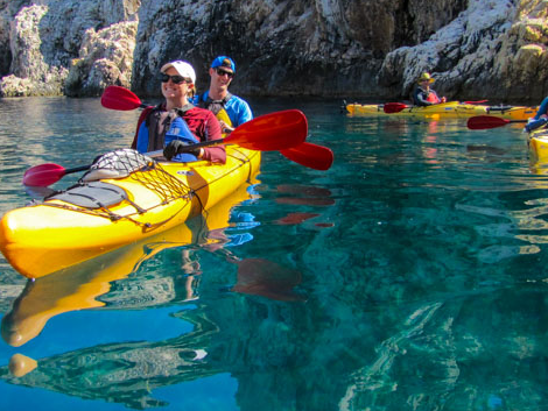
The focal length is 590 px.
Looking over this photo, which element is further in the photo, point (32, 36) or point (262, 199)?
point (32, 36)

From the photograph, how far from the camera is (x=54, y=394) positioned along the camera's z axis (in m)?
2.10

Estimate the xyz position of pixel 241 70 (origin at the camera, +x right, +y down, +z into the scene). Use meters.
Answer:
(-1.65, -6.87, 29.92)

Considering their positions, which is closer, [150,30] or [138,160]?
[138,160]

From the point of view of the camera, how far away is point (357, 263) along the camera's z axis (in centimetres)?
368

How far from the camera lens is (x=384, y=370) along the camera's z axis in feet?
7.66

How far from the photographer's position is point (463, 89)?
60.9 ft

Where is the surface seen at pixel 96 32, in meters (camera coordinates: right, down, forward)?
(-12.41, -12.11, 40.51)

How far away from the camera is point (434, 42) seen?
1992 centimetres

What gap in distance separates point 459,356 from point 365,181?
4.22 meters

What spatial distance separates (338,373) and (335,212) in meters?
2.86

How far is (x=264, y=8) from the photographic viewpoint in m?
29.2

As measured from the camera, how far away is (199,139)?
17.0 feet

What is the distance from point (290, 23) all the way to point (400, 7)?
705 centimetres

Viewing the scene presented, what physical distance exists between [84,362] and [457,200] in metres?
3.97

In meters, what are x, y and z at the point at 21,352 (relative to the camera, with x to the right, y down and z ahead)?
(-1.06, 0.62, 2.42)

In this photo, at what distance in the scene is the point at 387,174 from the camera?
275 inches

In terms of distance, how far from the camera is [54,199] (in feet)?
11.9

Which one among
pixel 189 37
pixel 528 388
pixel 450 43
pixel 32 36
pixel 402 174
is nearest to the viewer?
pixel 528 388

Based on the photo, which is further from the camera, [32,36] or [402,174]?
[32,36]

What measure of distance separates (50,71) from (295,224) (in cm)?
4286

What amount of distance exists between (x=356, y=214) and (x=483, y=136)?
6.29 m

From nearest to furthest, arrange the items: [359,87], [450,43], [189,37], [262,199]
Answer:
[262,199] < [450,43] < [359,87] < [189,37]
